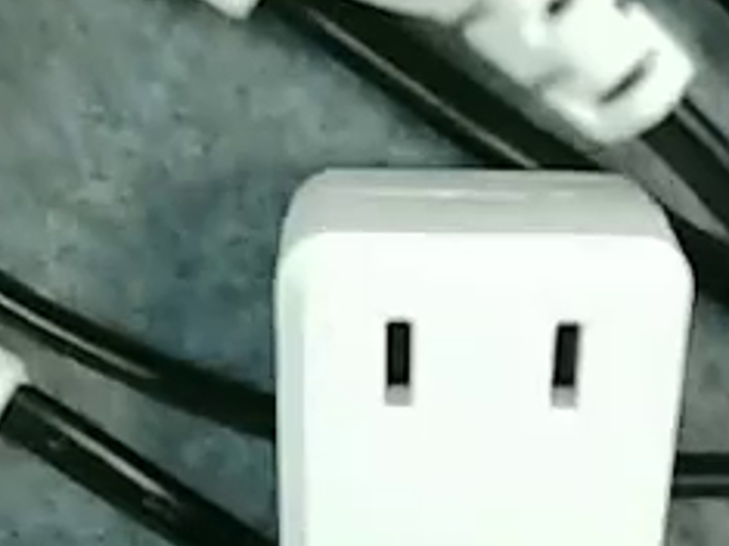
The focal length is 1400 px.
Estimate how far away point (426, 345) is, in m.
0.10
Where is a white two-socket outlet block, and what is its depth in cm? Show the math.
Pixel: (482, 327)
Edge pixels: (280, 490), (668, 490)
Size in pixels = 668 - 280 = 388 px
Actual size ≈ 2.9 cm
Distance from the camera = focal length * actual size / size in pixels = 1400 * 2.9 / 388 = 10.5 cm
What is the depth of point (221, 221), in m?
0.11
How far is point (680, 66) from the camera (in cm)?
9.9
